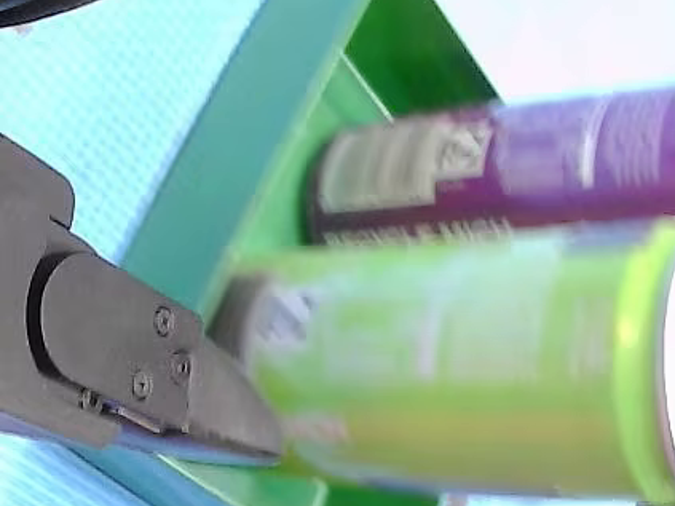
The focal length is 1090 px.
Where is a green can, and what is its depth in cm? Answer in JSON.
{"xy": [554, 361], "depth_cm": 19.1}
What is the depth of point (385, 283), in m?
0.22
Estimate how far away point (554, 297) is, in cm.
19.6
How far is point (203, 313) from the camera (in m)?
0.23
